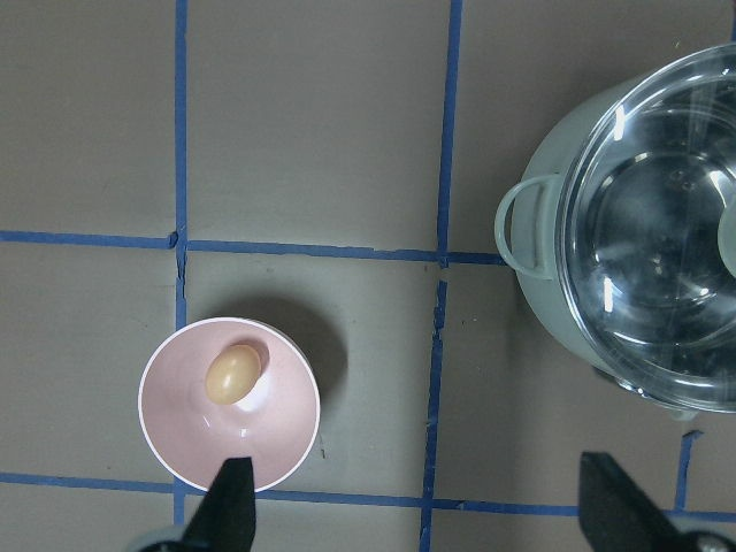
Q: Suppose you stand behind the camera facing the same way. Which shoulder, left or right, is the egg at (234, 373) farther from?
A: Right
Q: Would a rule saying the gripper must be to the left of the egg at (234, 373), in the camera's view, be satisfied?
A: No
